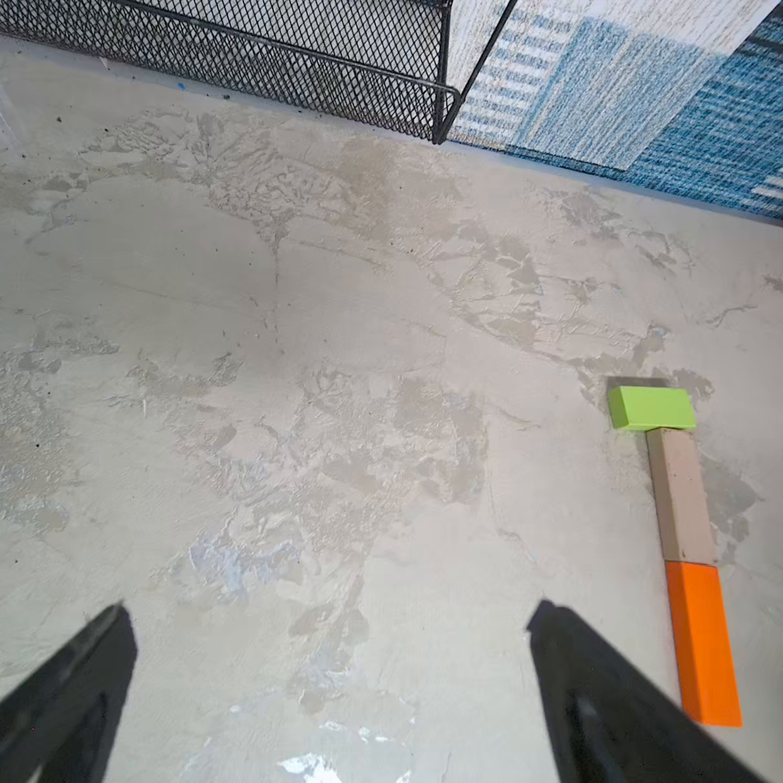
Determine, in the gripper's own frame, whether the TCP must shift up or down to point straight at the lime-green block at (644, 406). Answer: down
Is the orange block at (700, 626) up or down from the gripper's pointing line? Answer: down
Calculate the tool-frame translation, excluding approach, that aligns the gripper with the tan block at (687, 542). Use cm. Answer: right 23.8; down 14.6
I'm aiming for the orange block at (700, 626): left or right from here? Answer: right
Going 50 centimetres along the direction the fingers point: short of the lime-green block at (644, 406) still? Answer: Nope
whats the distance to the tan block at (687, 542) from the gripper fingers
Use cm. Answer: 32.5
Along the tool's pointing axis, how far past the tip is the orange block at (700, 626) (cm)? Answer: 12.8
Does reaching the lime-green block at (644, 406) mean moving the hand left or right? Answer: right
